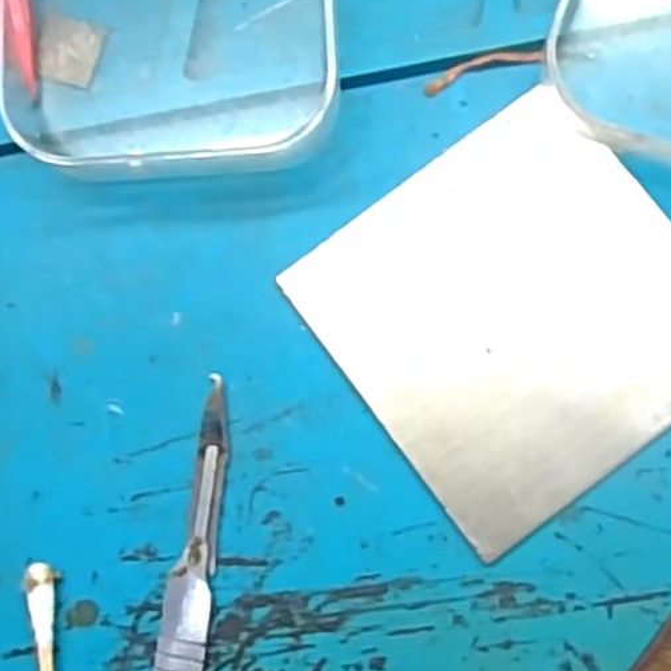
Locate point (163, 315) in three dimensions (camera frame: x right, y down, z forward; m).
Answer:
(-0.034, -0.004, 0.177)

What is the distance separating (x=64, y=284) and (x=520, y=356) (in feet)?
0.30

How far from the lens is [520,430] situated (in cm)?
16.7

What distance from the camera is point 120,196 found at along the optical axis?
18.0cm

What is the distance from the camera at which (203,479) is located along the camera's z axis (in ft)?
0.56

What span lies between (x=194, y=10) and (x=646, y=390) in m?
0.12

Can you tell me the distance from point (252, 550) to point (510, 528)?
49 mm

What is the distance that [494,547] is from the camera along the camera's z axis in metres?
0.16

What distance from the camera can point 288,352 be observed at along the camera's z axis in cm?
17.3

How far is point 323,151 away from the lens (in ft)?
0.58

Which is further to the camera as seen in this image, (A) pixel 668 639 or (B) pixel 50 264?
(B) pixel 50 264

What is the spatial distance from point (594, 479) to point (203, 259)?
0.09 m

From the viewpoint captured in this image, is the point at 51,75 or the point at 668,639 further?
the point at 51,75

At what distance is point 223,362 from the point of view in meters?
0.17

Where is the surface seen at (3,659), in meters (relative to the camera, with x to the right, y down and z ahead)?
(-0.063, 0.061, 0.172)

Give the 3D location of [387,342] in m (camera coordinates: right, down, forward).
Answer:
(0.010, 0.001, 0.171)

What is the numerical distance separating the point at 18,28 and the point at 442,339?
0.10 meters

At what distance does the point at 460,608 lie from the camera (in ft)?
0.54

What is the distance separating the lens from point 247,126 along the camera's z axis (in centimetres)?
17.3

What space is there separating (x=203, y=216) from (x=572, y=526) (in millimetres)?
93
